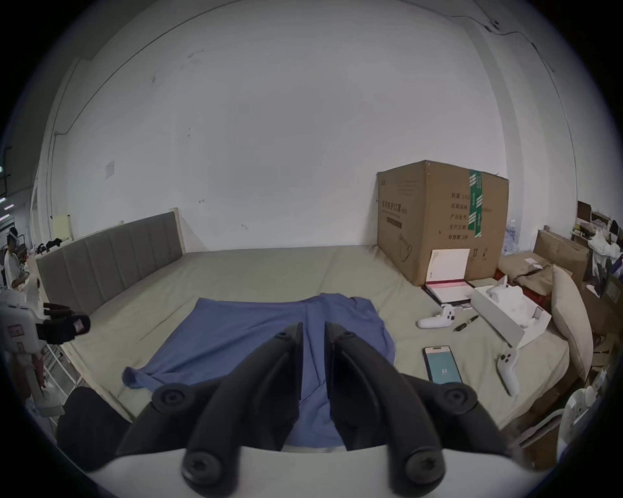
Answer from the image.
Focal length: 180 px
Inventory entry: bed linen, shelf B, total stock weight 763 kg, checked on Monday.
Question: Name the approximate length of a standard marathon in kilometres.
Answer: About 42.2 km

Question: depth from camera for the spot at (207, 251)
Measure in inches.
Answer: That's 50.6 inches.

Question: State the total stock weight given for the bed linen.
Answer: 763 kg

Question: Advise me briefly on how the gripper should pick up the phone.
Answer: Grip gently by its edges

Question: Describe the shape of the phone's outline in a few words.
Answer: Rectangle with rounded corners

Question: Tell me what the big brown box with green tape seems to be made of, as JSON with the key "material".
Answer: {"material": "cardboard"}

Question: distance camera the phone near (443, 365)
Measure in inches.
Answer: Maybe 11.9 inches.

